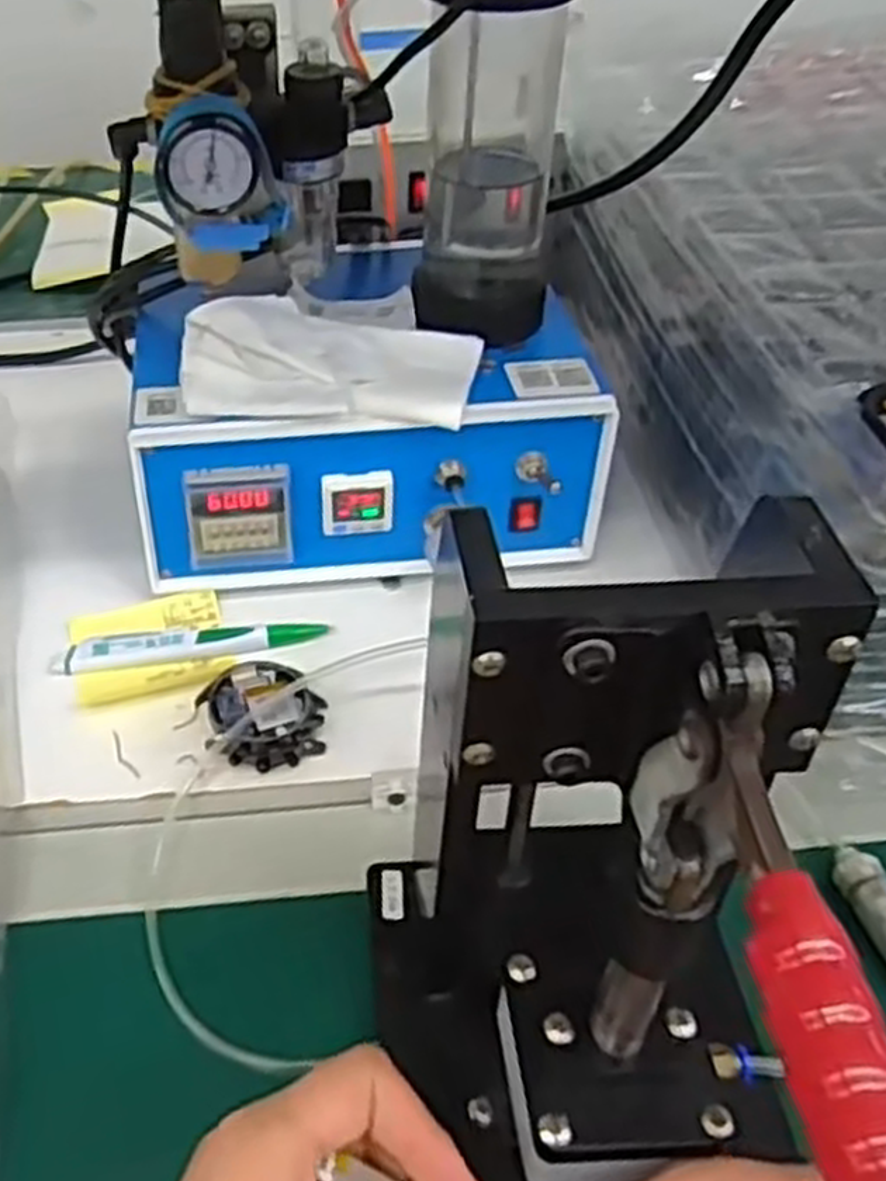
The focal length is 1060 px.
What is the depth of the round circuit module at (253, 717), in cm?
47.7
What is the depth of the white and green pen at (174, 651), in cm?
51.6
